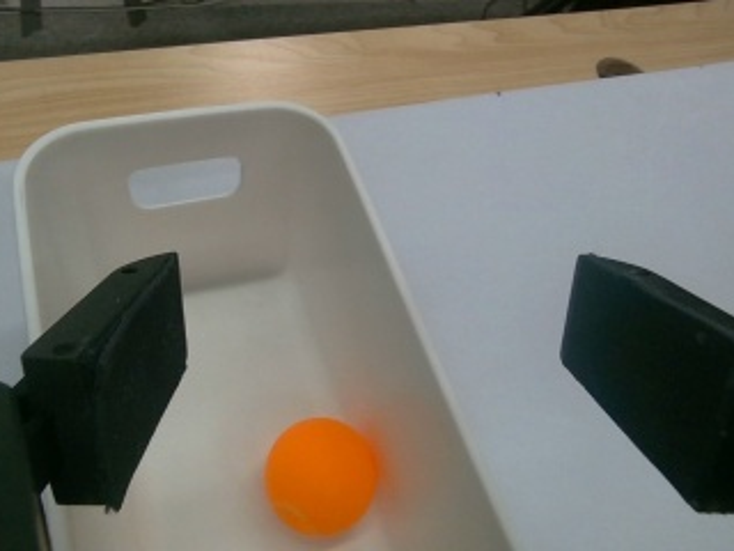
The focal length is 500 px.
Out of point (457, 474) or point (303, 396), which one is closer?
point (457, 474)

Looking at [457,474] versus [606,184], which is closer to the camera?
[457,474]

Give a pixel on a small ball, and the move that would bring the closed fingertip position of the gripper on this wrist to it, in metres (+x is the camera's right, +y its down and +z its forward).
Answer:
[322, 476], offset (-0.017, 0.069, 0.075)

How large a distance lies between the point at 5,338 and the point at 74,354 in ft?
0.62

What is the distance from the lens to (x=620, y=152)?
35.4cm

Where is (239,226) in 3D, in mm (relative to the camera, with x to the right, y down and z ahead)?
(-55, -21, 209)

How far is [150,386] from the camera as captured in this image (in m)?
0.08

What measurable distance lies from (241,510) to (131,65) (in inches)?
11.39

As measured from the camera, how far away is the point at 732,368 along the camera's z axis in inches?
2.82

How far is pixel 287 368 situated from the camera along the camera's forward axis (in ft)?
0.74

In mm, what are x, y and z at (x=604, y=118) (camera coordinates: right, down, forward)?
(167, -112, 368)

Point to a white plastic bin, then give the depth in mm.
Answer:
(377,230), 151 mm

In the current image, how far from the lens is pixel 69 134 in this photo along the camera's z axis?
14.6 cm

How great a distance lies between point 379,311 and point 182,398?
0.11m

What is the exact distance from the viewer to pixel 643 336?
87 mm

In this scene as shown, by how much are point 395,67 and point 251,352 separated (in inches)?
10.19

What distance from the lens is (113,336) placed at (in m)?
0.07

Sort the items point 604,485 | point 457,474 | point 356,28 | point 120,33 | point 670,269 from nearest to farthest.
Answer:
point 457,474 < point 604,485 < point 670,269 < point 120,33 < point 356,28

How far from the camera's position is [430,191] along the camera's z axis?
300 mm
